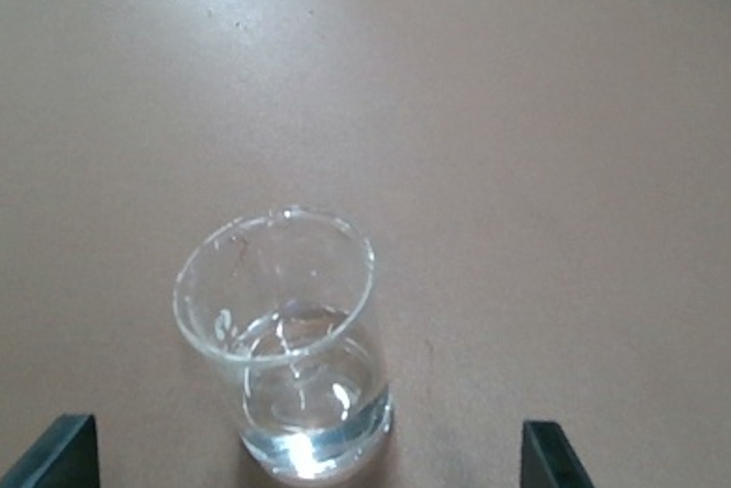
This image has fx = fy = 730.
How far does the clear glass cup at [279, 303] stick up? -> It's 4.5 cm tall.
